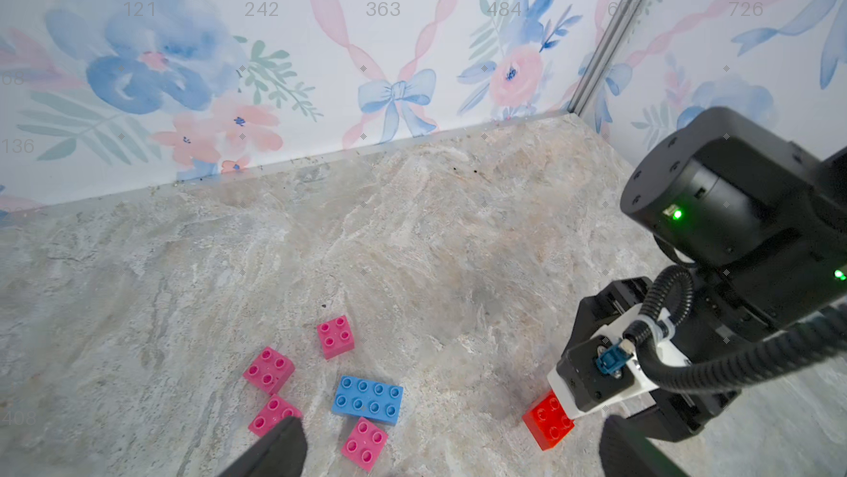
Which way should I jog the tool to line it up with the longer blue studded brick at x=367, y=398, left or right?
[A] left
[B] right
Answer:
A
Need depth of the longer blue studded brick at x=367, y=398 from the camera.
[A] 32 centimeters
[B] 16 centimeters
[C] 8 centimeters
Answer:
A
